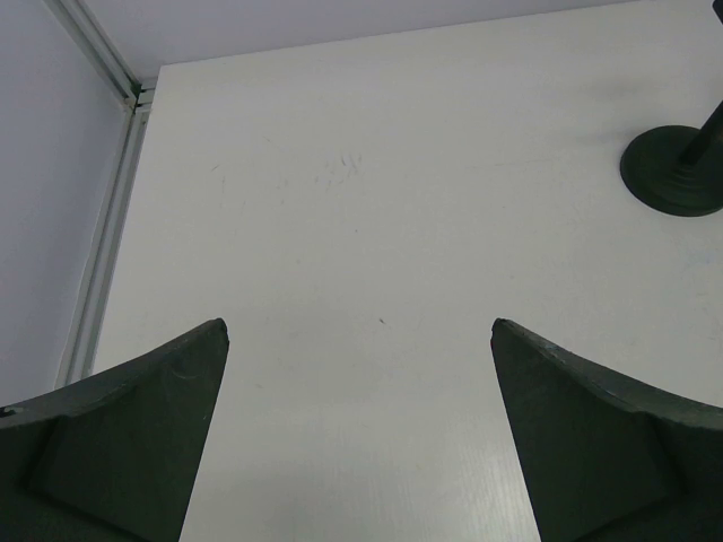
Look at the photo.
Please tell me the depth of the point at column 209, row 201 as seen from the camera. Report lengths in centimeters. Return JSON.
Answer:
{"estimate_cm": 52}
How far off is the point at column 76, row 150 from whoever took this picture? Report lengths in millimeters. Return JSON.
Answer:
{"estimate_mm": 559}
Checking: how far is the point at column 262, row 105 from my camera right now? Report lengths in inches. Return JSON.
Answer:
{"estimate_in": 23}
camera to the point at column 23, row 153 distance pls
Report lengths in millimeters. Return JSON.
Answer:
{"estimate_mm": 477}
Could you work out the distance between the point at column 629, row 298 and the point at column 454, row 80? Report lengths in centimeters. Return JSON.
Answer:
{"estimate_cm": 34}
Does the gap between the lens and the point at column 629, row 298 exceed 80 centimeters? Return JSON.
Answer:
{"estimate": false}
